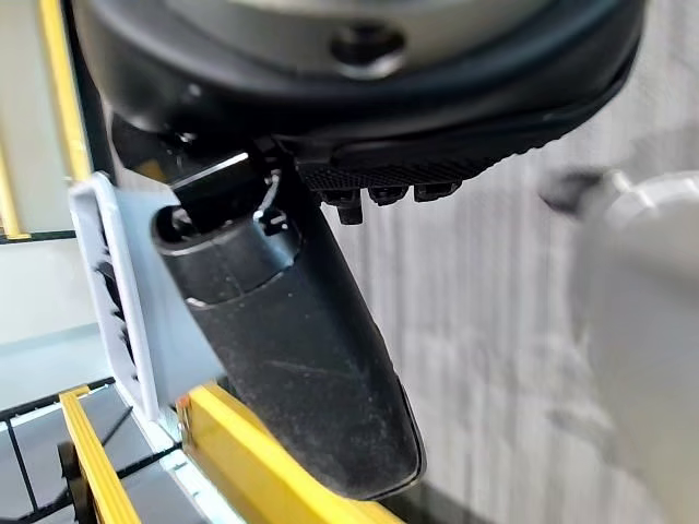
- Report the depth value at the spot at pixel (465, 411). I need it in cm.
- 73.4 cm
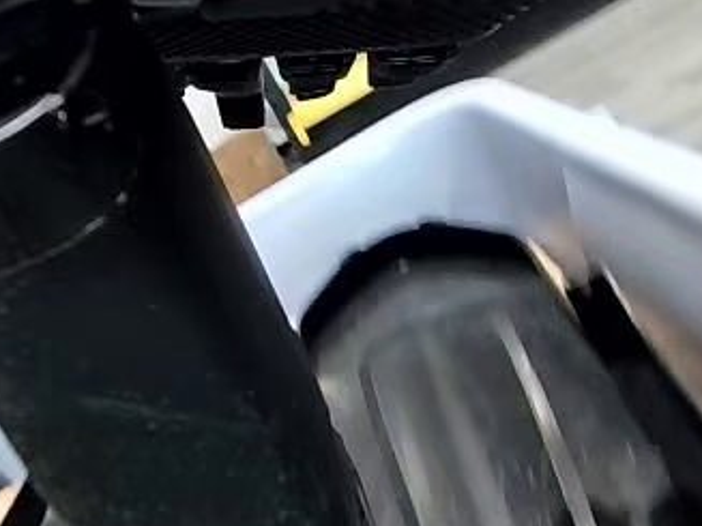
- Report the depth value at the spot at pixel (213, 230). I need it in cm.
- 7.2 cm
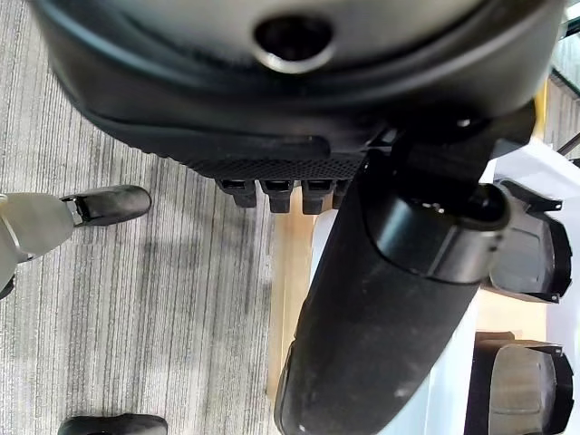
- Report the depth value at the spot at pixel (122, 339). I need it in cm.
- 53.3 cm
